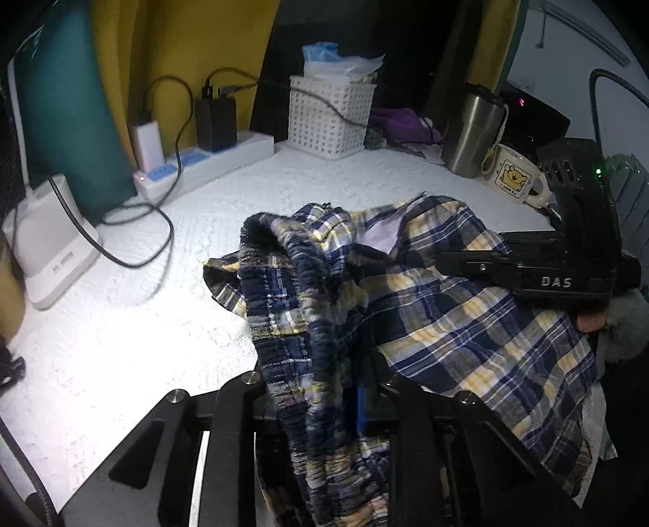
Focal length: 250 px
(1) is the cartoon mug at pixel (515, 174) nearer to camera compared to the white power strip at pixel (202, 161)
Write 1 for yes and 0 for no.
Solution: 0
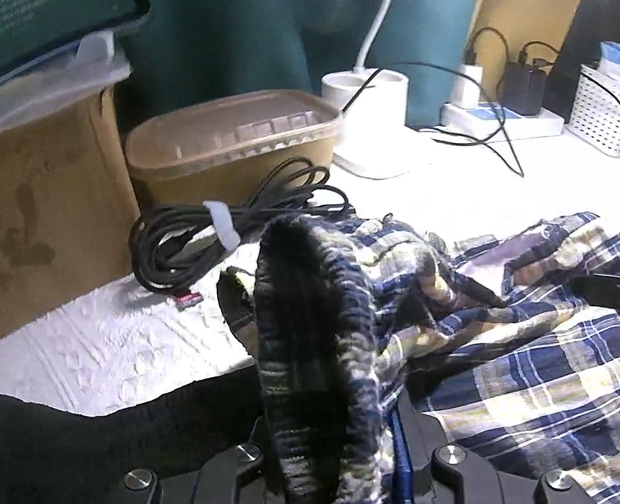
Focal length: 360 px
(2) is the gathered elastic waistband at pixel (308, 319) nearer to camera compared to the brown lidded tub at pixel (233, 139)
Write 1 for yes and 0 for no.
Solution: 1
